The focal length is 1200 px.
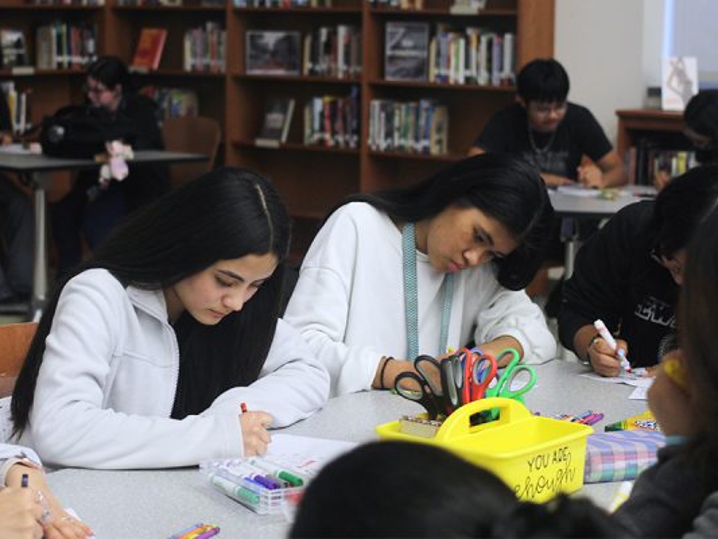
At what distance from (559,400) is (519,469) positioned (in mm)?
642

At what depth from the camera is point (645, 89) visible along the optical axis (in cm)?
601

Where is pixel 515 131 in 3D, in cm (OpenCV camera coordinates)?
(72, -64, 554)

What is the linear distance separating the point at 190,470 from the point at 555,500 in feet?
3.33

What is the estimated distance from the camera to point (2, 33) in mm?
7122

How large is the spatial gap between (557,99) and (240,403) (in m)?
3.65

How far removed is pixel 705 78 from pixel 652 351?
150 inches

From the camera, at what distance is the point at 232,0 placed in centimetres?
697

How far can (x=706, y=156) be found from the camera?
4.71m

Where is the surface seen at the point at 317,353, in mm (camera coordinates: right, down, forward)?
(-81, 163, 2329)

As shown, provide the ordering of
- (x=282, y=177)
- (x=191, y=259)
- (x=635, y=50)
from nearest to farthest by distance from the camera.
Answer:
(x=191, y=259), (x=635, y=50), (x=282, y=177)

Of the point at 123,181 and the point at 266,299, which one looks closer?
the point at 266,299

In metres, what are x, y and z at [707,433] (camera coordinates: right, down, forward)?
(0.30, 0.14, 1.05)

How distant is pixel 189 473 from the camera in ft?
5.63

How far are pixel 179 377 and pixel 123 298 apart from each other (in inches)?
7.7

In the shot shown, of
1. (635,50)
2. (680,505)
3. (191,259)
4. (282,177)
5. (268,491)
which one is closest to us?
(680,505)

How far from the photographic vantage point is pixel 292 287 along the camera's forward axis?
252cm

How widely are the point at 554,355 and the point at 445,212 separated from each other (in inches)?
15.2

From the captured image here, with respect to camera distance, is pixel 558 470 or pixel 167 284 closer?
pixel 558 470

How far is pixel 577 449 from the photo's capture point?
5.35 ft

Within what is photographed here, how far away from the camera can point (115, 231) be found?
2033 mm

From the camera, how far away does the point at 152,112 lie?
6.41 metres

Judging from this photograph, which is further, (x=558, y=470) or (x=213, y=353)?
(x=213, y=353)
